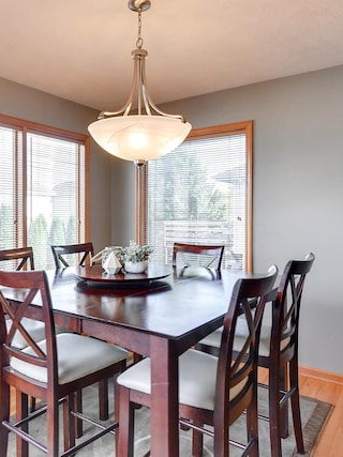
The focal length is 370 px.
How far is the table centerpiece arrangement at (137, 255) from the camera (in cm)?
233.4
